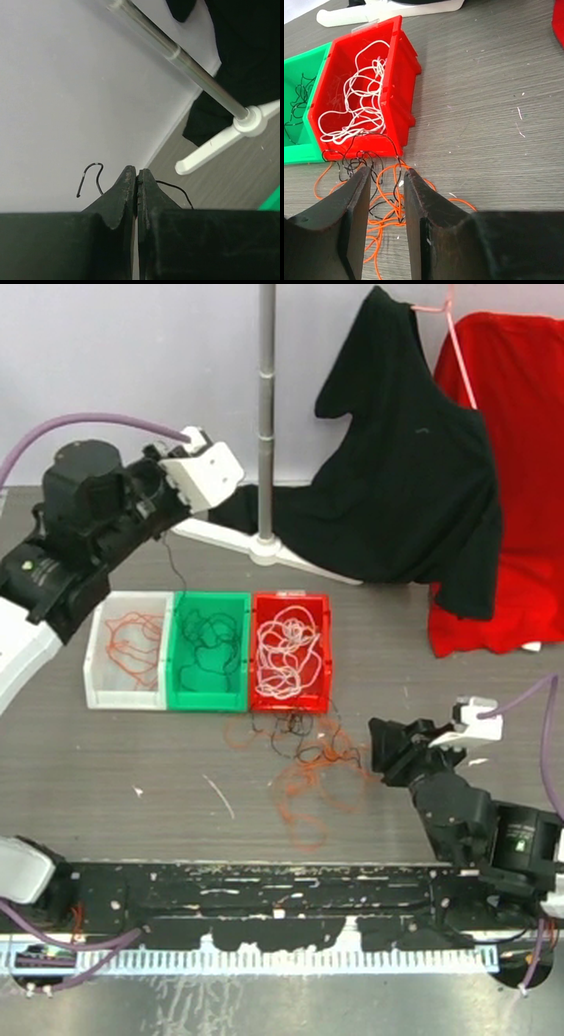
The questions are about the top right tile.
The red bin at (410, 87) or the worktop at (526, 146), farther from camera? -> The red bin.
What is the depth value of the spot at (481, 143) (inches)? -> 11.4 inches.
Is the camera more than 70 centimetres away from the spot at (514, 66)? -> No.
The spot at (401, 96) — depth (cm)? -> 29.9 centimetres.
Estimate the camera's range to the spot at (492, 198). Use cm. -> 25.8 centimetres.
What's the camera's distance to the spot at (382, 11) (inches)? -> 18.2 inches.
